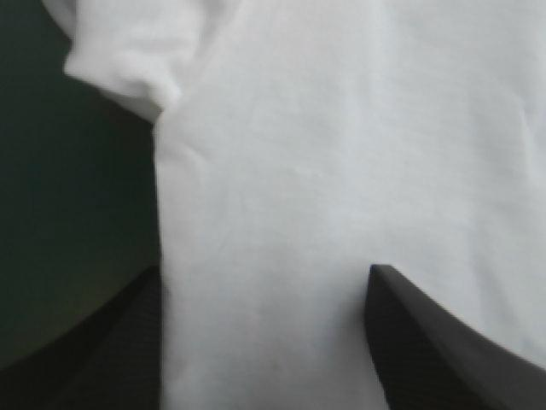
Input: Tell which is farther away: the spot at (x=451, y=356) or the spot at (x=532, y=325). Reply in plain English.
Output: The spot at (x=532, y=325).
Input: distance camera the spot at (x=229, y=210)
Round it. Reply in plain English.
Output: It's roughly 5in from the lens.
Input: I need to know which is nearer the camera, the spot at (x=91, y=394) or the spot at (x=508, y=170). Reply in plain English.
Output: The spot at (x=91, y=394) is nearer the lens.
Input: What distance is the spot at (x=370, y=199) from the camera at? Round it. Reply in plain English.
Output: The spot at (x=370, y=199) sits about 5in away.
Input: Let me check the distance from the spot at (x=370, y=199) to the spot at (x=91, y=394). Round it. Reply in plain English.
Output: Looks like 4in.
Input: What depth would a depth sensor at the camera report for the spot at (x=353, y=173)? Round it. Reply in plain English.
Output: Roughly 6in from the viewpoint.
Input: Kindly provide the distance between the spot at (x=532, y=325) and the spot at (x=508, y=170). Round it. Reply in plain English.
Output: ~2in
